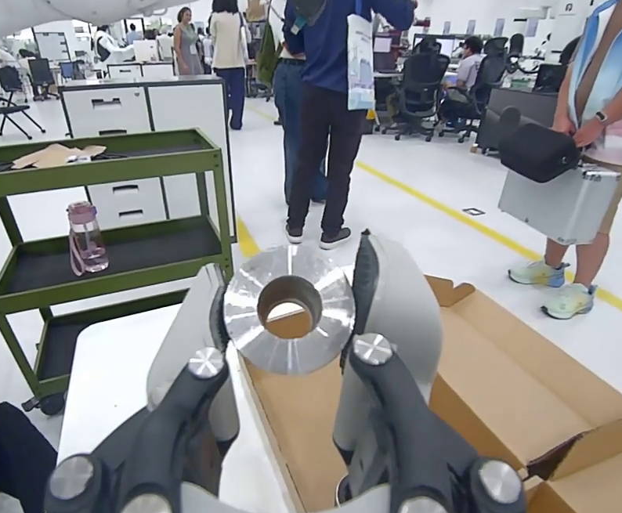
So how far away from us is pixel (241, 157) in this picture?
Estimated at 360.5 cm.

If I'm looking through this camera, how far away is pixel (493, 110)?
The camera is 334.5 cm from pixel (493, 110).

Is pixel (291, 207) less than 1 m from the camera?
No.

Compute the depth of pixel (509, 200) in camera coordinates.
Roughly 158.4 cm.

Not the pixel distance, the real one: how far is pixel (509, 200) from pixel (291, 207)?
Roughly 108.9 cm.

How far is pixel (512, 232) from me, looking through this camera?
221.4 cm, roughly.

